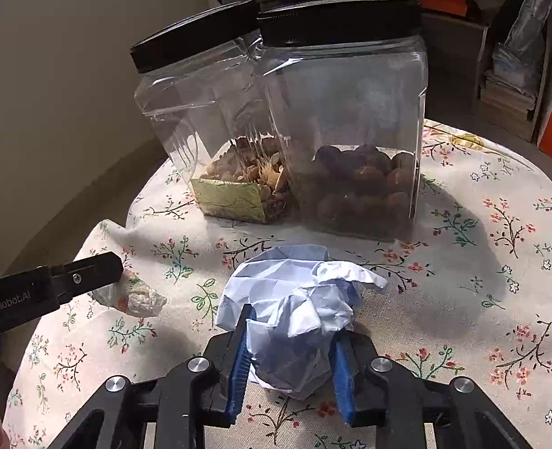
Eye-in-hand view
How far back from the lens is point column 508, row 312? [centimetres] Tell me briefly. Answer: Its depth is about 11.6 cm.
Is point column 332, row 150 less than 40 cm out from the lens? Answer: Yes
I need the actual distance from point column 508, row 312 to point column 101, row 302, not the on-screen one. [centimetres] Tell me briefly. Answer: About 24.9 cm, straight-line.
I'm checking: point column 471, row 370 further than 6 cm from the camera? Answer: Yes
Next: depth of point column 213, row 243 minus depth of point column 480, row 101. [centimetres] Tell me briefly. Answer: Approximately -48.6 cm.
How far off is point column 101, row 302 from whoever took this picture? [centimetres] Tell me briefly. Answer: The depth is 14.2 cm.
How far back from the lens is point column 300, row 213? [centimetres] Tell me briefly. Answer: Depth: 21.0 cm.
